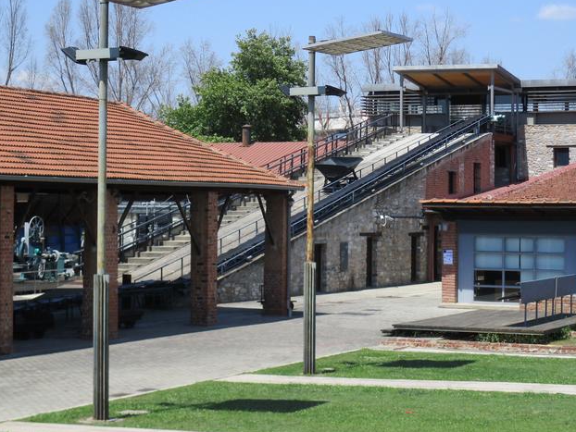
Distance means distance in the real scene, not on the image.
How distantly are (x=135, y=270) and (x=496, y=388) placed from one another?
2264 centimetres

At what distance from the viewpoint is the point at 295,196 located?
42471mm

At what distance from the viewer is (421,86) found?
54.0m

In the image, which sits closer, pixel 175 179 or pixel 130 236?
pixel 175 179

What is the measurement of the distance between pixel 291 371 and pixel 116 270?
24.8 feet

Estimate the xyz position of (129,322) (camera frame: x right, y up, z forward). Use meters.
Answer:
(-3.79, -2.54, 25.53)

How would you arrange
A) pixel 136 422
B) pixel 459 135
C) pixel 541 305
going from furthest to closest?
1. pixel 459 135
2. pixel 541 305
3. pixel 136 422

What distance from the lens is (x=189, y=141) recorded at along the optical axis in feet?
91.4

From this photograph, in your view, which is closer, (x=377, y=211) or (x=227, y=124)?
(x=377, y=211)

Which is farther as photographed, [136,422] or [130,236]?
[130,236]

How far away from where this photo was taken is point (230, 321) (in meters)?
27.4

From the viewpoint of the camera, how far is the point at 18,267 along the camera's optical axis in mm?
38529

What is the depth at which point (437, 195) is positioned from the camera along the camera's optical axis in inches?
1784

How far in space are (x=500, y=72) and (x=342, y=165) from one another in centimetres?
1123

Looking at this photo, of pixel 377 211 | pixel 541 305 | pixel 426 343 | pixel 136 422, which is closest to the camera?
pixel 136 422

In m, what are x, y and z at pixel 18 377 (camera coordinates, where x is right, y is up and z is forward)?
(-4.45, -2.68, 17.66)

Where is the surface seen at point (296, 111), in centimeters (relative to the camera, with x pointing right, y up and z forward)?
(50, 599, 6110)

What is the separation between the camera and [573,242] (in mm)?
31052

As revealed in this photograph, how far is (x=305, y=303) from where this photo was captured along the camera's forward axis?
17537 mm

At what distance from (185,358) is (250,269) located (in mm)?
13940

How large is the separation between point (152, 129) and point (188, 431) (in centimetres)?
1602

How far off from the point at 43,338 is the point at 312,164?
9040 millimetres

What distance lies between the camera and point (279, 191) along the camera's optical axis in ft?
94.0
